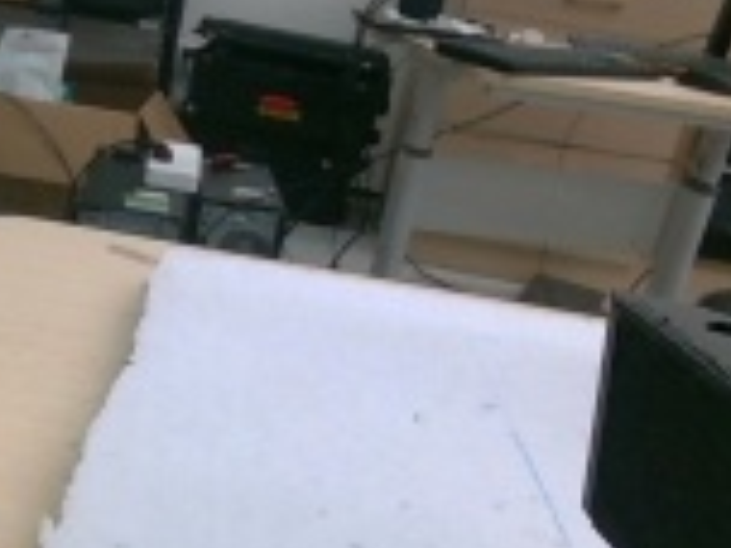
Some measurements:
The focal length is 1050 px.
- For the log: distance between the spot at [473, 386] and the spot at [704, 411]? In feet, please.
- 1.1 feet.
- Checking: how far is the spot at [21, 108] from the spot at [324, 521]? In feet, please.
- 8.0 feet.
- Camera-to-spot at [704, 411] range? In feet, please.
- 0.3 feet.
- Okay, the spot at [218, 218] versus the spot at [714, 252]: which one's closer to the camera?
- The spot at [218, 218].
